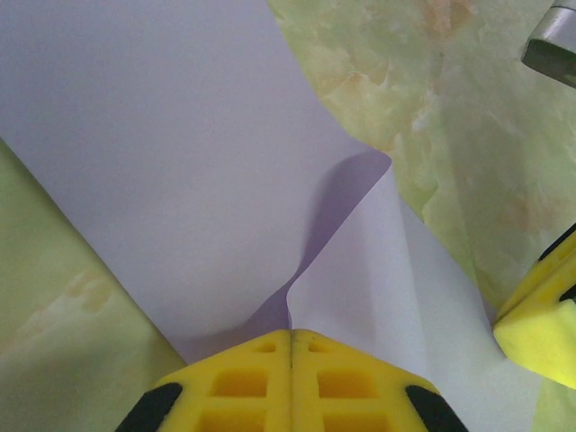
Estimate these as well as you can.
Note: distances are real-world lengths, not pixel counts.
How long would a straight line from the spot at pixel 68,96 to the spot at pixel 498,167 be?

7.4 inches

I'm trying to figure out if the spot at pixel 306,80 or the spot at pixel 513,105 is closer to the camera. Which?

The spot at pixel 306,80

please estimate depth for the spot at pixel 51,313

3.1 inches

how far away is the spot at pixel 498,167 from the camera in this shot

7.1 inches

